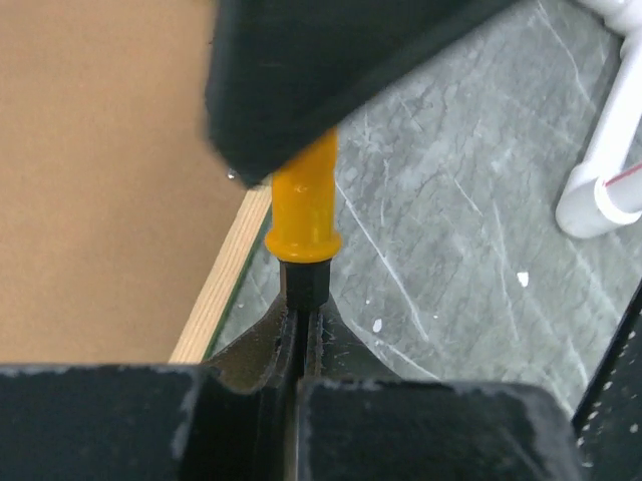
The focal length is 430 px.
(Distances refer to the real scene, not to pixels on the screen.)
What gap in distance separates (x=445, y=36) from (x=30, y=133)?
26.1 centimetres

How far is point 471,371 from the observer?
264mm

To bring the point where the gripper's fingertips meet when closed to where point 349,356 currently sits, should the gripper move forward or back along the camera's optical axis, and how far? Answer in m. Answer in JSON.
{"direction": "back", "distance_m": 0.064}

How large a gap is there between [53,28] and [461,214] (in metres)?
0.283

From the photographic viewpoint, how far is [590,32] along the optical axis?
352mm

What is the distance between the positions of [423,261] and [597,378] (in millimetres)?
138

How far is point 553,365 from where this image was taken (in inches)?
10.76

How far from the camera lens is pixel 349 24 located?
0.199 feet

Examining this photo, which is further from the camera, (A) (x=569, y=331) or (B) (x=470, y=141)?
(B) (x=470, y=141)

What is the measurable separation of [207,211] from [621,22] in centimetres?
36.0

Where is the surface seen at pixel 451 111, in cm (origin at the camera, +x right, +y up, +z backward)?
(9.4, 9.2, -30.9)

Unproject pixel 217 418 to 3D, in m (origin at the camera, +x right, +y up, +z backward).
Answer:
(-0.010, -0.017, -0.041)

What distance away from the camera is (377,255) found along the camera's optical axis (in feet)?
0.895

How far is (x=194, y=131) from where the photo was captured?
0.262 meters

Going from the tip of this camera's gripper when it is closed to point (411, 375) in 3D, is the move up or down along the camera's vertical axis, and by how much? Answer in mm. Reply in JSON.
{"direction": "down", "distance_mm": 62}

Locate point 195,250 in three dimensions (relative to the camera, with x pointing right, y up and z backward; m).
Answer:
(-0.070, -0.005, -0.244)

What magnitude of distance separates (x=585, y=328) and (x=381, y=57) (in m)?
0.289

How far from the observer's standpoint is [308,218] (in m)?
0.101

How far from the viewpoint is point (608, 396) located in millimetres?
273

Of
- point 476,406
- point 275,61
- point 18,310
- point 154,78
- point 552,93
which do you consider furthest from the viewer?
point 552,93

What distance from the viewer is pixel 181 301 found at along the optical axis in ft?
0.773

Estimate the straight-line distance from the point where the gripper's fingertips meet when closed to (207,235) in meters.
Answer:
0.117

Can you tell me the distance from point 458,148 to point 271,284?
162mm

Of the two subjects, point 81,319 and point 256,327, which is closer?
point 256,327

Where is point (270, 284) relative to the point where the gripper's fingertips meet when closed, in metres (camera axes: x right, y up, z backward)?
(-0.026, -0.007, -0.108)

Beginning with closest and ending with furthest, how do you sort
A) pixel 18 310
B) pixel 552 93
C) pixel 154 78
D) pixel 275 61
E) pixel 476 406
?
1. pixel 476 406
2. pixel 275 61
3. pixel 18 310
4. pixel 154 78
5. pixel 552 93

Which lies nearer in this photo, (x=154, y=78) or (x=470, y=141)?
(x=154, y=78)
